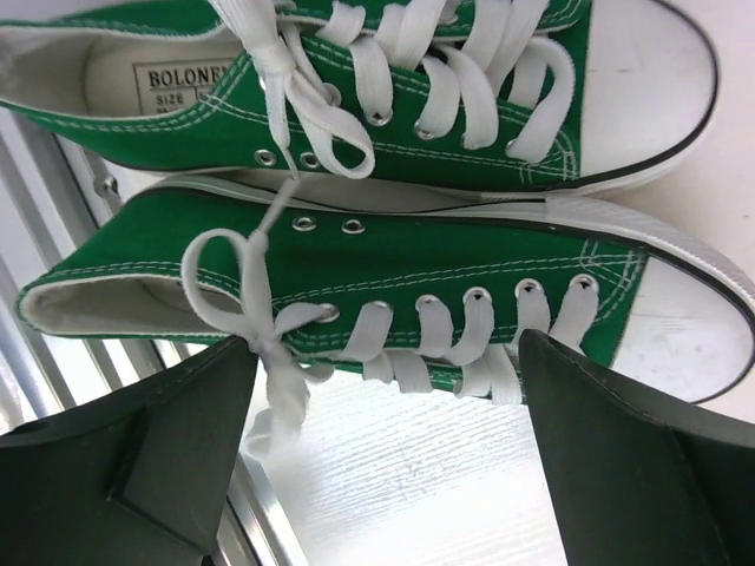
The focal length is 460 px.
[request] How far are the gripper fingertips from the green shoe at pixel 473,97? Report lengths in cm.
[reply] 8.2 centimetres
[request] How far are the gripper fingertips from the green sneaker at pixel 420,300? Report lengths in cm.
[reply] 1.8 centimetres
